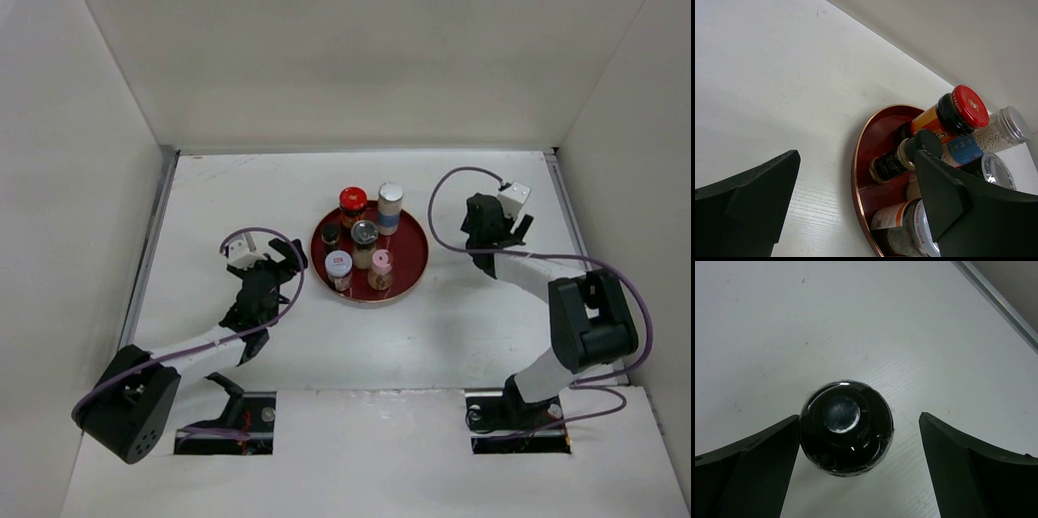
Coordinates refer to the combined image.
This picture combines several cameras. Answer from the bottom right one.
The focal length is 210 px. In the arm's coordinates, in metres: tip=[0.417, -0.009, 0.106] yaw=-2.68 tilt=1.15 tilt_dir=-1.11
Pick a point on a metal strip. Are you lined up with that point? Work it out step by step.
Metal strip: at (1000, 301)
Where the gripper would land if lowered straight down: (860, 418)
Offset right in the image ≈ 0.189 m
Offset up in the image ≈ 0.173 m
Image right, in the arm's axes = (cos(yaw), sin(yaw)) = (cos(-2.68), sin(-2.68)) = (-0.895, -0.445)
Image up, in the arm's axes = (-sin(yaw), cos(yaw)) = (0.445, -0.895)
Move = offset right × image right + offset up × image up = 0.189 × (-0.895, -0.445) + 0.173 × (0.445, -0.895) = (-0.092, -0.239) m
Target = tip + move = (0.417, -0.009) + (-0.092, -0.239) = (0.325, -0.248) m
Distance to move = √((-0.092)² + (-0.239)²) = 0.256 m
Lined up (within 0.02 m)? 0.256 ≥ 0.02, so no
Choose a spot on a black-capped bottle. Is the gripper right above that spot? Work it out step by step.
Black-capped bottle: at (846, 428)
Where the gripper would land if lowered straight down: (860, 418)
Offset right in the image ≈ -0.004 m
Offset up in the image ≈ -0.013 m
Image right, in the arm's axes = (cos(yaw), sin(yaw)) = (cos(-2.68), sin(-2.68)) = (-0.895, -0.445)
Image up, in the arm's axes = (-sin(yaw), cos(yaw)) = (0.445, -0.895)
Move = offset right × image right + offset up × image up = -0.004 × (-0.895, -0.445) + (-0.013) × (0.445, -0.895) = (-0.002, 0.013) m
Target = tip + move = (0.417, -0.009) + (-0.002, 0.013) = (0.415, 0.004) m
Distance to move = √((-0.002)² + 0.013²) = 0.013 m
Lined up (within 0.02 m)? 0.013 < 0.02, so yes
